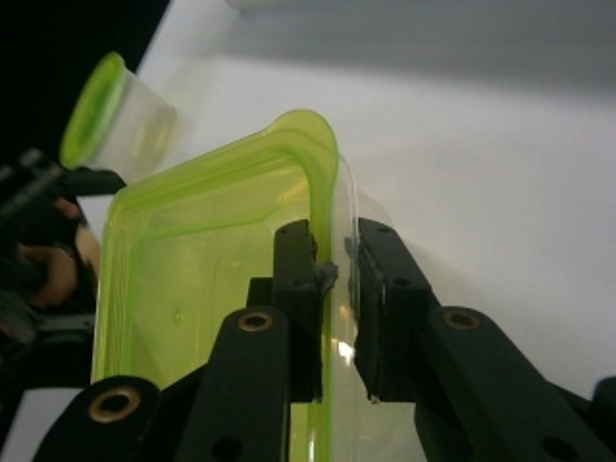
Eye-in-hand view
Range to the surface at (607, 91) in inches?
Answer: 5.1
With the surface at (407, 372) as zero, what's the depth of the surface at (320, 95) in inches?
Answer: 5.9
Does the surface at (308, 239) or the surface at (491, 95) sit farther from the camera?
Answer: surface at (491, 95)
